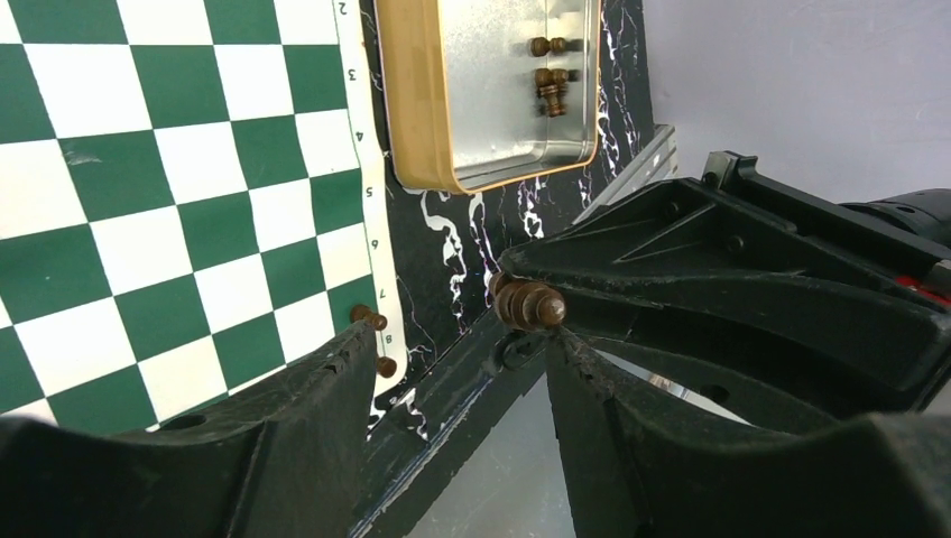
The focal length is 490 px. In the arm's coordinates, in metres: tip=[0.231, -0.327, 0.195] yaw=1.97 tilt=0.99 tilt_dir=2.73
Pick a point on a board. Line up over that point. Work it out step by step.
Board: at (196, 252)
Where the gripper would land: (223, 249)
Error right in the picture ≈ -0.014 m
Error up in the picture ≈ 0.000 m
Picture right, in the arm's axes = (cos(yaw), sin(yaw)) = (cos(1.97), sin(1.97)) = (-0.389, 0.921)
Picture up, in the arm's axes = (-sin(yaw), cos(yaw)) = (-0.921, -0.389)
Move = error right × picture right + error up × picture up = -0.014 × (-0.389, 0.921) + 0.000 × (-0.921, -0.389) = (0.005, -0.013) m
Target = tip + move = (0.231, -0.327) + (0.005, -0.013) = (0.236, -0.340) m
Length of the move = √(0.005² + (-0.013)²) = 0.014 m
Already lined up (within 0.02 m)? 0.014 < 0.02, so yes
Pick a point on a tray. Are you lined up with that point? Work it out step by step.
Tray: at (477, 139)
Where the gripper would land: (223, 249)
Error right in the picture ≈ 0.201 m
Error up in the picture ≈ 0.059 m
Picture right, in the arm's axes = (cos(yaw), sin(yaw)) = (cos(1.97), sin(1.97)) = (-0.389, 0.921)
Picture up, in the arm's axes = (-sin(yaw), cos(yaw)) = (-0.921, -0.389)
Move = error right × picture right + error up × picture up = 0.201 × (-0.389, 0.921) + 0.059 × (-0.921, -0.389) = (-0.133, 0.162) m
Target = tip + move = (0.231, -0.327) + (-0.133, 0.162) = (0.098, -0.165) m
Length of the move = √((-0.133)² + 0.162²) = 0.210 m
Lined up (within 0.02 m)? 0.210 ≥ 0.02, so no
